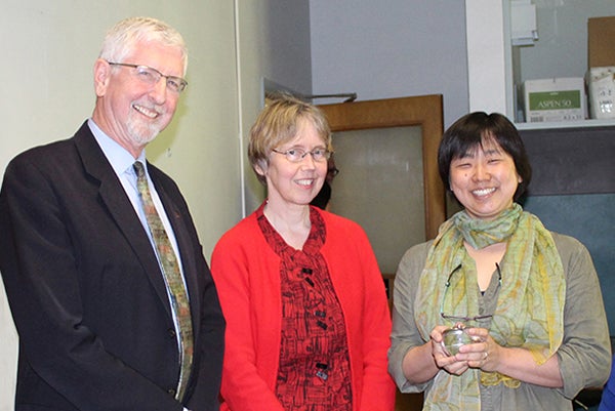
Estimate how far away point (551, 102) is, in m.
3.516
